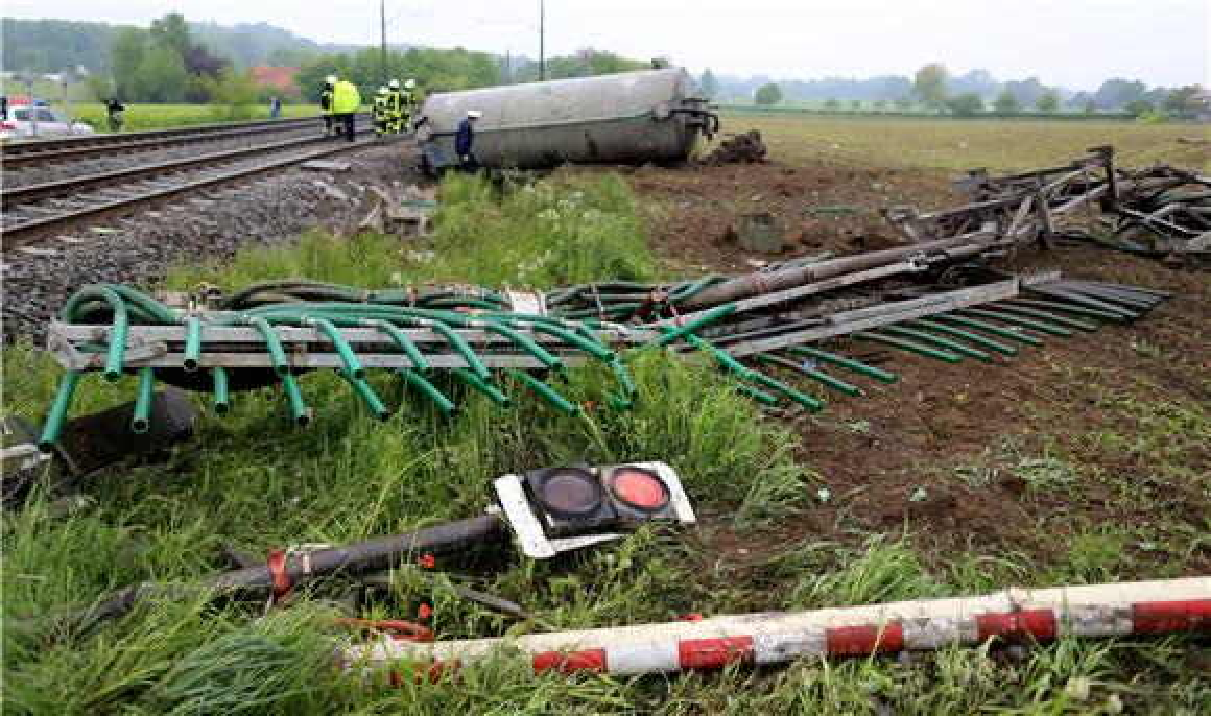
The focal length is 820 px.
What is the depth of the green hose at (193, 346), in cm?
288.3
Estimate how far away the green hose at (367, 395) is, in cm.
299.7
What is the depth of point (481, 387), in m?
3.336
